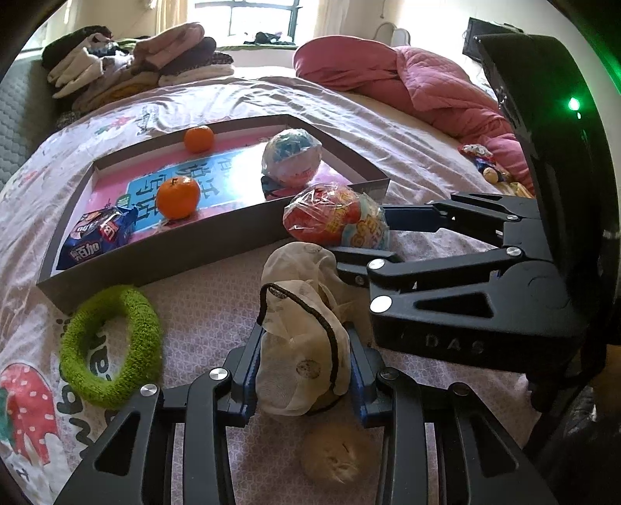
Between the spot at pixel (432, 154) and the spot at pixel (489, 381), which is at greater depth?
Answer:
the spot at pixel (432, 154)
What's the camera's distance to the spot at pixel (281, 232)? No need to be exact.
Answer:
17 cm
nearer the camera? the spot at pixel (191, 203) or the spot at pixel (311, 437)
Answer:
the spot at pixel (311, 437)
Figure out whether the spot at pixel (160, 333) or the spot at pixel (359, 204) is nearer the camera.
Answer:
the spot at pixel (160, 333)
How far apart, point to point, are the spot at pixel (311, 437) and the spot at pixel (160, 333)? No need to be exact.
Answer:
9 cm
